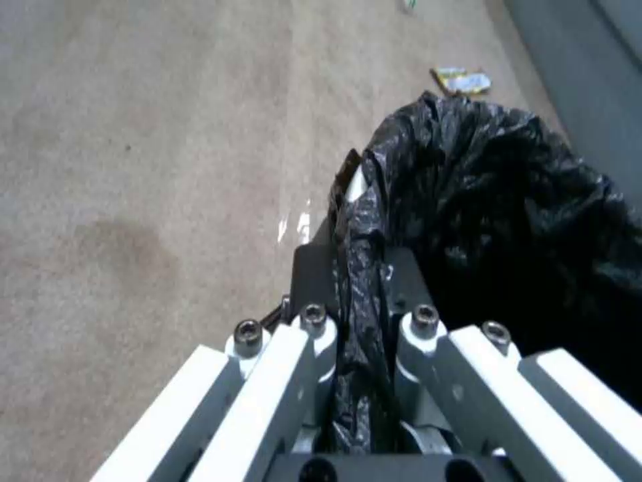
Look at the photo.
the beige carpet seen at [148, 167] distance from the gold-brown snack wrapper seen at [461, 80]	28.0 in
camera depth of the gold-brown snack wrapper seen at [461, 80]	31.0 in
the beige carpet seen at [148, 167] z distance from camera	16.1 in
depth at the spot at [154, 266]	14.2 in
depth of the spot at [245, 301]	14.9 in
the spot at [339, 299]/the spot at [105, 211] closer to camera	the spot at [339, 299]
